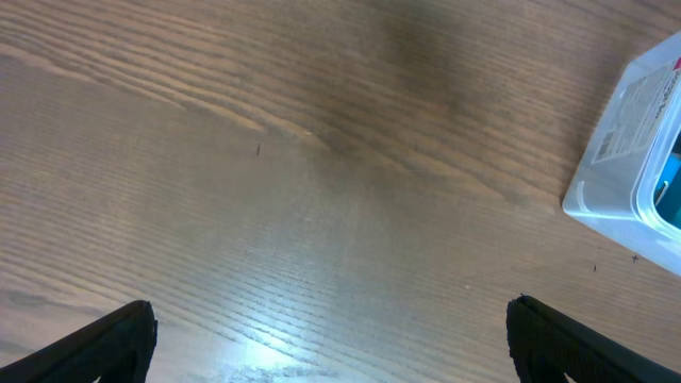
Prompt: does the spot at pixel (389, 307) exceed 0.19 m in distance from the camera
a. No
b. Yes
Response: b. Yes

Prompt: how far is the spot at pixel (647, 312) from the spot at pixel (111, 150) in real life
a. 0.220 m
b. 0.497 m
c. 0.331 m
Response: b. 0.497 m

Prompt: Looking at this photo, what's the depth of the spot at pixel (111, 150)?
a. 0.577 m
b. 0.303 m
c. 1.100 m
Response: b. 0.303 m

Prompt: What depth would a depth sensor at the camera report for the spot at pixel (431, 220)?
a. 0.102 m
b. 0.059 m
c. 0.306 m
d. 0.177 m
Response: c. 0.306 m

